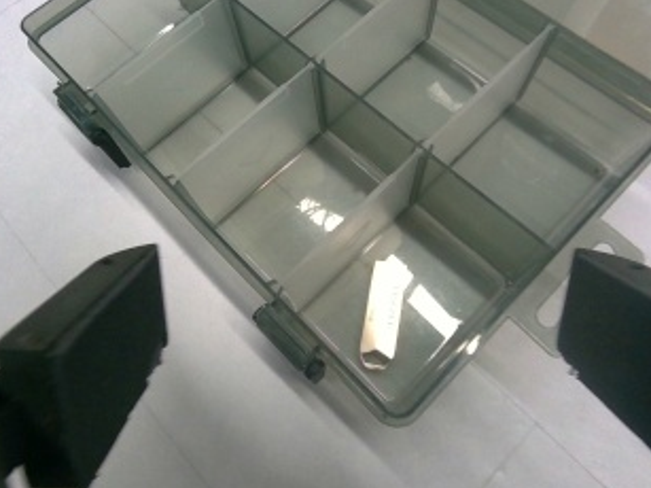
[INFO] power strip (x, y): no power strip in this image
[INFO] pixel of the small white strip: (384, 310)
